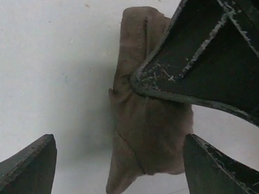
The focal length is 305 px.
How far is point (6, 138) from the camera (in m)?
0.164
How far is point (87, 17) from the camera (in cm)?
19.2
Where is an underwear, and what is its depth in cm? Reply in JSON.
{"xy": [146, 121], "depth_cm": 17.2}
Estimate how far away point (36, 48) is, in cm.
17.3
